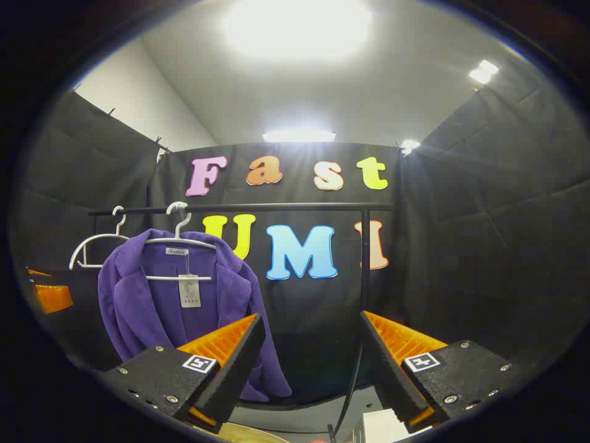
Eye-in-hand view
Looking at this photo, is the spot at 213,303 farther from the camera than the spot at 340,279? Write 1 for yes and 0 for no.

0

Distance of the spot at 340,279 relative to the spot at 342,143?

101.1 cm.

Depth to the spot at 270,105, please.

208.7 cm.

